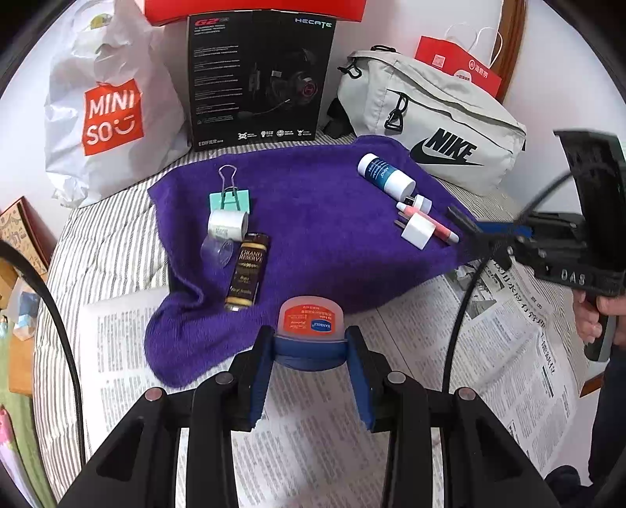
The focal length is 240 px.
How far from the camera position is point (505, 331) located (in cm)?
19.5

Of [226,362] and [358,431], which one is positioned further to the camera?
[226,362]

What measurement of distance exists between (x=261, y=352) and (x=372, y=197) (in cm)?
25.2

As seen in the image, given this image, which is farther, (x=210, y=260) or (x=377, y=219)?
(x=377, y=219)

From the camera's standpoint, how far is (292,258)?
0.215 meters

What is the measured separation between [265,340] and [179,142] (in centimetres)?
34.5

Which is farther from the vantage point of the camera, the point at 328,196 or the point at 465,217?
the point at 328,196

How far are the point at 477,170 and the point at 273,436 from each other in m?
0.480

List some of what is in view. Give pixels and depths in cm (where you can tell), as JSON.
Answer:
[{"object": "orange-labelled jar", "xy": [311, 319], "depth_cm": 11.3}, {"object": "striped bed", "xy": [102, 250]}, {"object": "purple towel", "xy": [313, 234], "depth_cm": 23.6}]

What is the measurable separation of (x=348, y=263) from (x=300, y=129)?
277 mm

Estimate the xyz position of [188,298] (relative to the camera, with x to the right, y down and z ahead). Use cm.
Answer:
(-8.4, 1.9, 15.1)

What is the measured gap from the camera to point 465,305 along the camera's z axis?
20.8 centimetres

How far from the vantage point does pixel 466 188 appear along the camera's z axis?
366mm

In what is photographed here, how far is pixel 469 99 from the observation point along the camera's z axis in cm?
27.1

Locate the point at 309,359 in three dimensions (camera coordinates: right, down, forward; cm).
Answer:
(0.0, 4.0, 10.5)

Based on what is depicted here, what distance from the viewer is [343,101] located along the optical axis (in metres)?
0.359

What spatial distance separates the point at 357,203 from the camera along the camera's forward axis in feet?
0.905

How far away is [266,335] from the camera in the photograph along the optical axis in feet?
0.354
